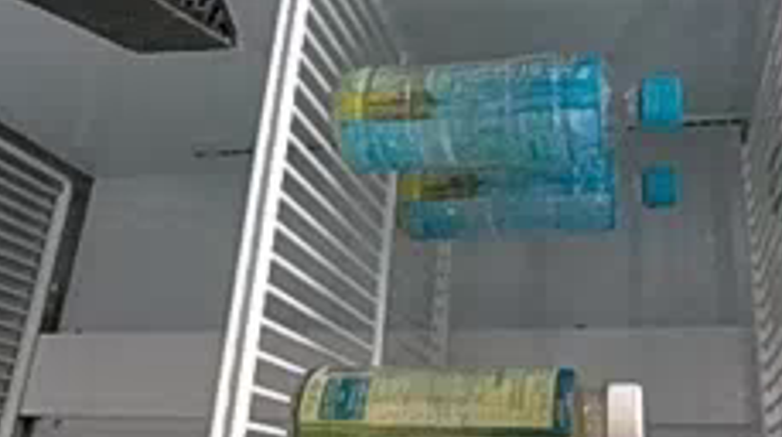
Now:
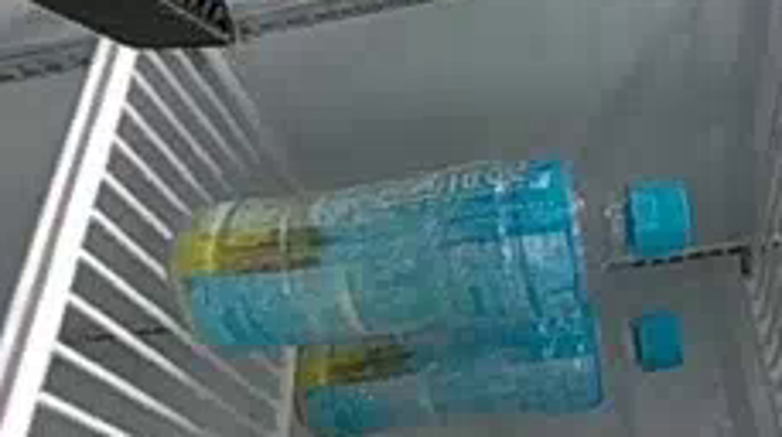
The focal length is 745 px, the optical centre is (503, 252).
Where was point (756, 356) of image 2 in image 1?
[740, 202]
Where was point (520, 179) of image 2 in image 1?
[568, 70]
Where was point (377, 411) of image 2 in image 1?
[454, 221]
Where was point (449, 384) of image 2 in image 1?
[506, 205]
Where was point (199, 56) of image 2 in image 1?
out of view
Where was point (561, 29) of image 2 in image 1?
out of view
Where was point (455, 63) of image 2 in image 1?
out of view
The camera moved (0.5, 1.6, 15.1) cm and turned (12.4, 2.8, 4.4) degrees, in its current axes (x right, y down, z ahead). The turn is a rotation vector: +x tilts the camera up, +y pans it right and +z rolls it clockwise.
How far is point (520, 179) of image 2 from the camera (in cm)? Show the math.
Same point in image 1: (568, 70)
Lens distortion: small
Corrected for the turn = (568, 70) rotated by (-12.4, -2.8, -4.4) degrees = (522, 232)
Disparity in y = 232 - 179 = 53 px
Pixels from centre = 232 - 252 = -20 px
Depth = (focal length × move down - pixels from centre × move ahead) / disparity = (745 × 1.6 - (-20) × 15.1) / 53 = (1192 - (-302)) / 53 = 1494 / 53 = 28.2 cm
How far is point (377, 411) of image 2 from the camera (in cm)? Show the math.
Same point in image 1: (454, 221)
Lens distortion: small
Corrected for the turn = (454, 221) rotated by (-12.4, -2.8, -4.4) degrees = (420, 389)
Disparity in x = 420 - 377 = 43 px
Pixels from centre = 420 - 503 = -83 px
Depth = (focal length × move right - pixels from centre × move ahead) / disparity = (745 × 0.5 - (-83) × 15.1) / 43 = (372.5 - (-1253.3)) / 43 = 1625.8 / 43 = 37.8 cm
